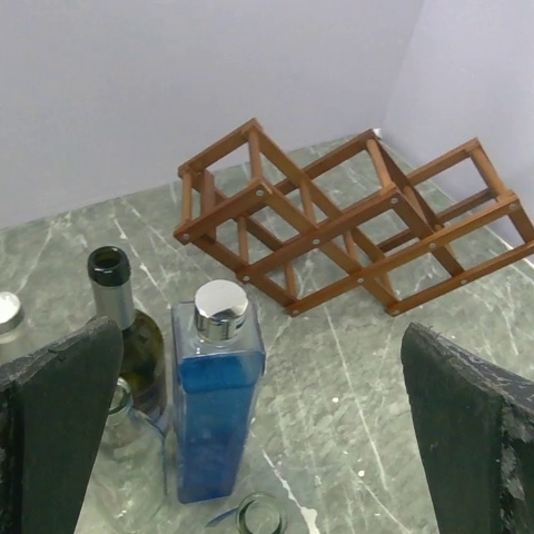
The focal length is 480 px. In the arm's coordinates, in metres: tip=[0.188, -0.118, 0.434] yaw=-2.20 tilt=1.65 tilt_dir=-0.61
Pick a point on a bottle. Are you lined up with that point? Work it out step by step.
Bottle: at (216, 330)
Going straight down, the gripper lands: below the image
Error right in the image ≈ -0.013 m
Error up in the image ≈ 0.089 m
Image right, in the arm's axes = (cos(yaw), sin(yaw)) = (cos(-2.20), sin(-2.20)) = (-0.589, -0.808)
Image up, in the arm's axes = (-sin(yaw), cos(yaw)) = (0.808, -0.589)
Move = error right * image right + error up * image up = -0.013 * (-0.589, -0.808) + 0.089 * (0.808, -0.589) = (0.080, -0.042) m
Target = tip + move = (0.188, -0.118) + (0.080, -0.042) = (0.268, -0.160) m
Distance to move = sqrt(0.080^2 + (-0.042)^2) = 0.090 m
Lined up (within 0.02 m)? 0.090 >= 0.02, so no
